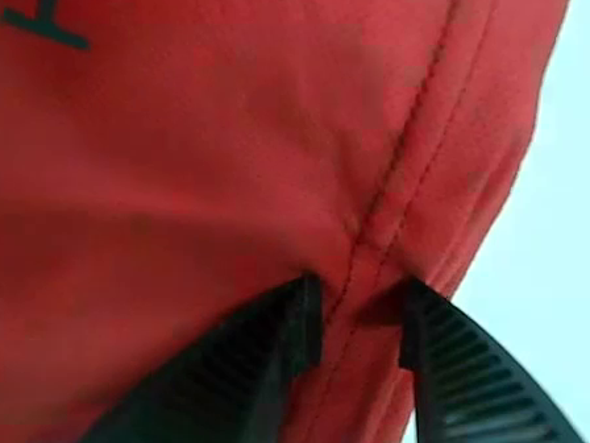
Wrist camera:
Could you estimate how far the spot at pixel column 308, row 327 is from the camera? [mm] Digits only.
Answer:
128
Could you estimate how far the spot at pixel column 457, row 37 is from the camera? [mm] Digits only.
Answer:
130
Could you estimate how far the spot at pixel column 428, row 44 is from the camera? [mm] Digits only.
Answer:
130
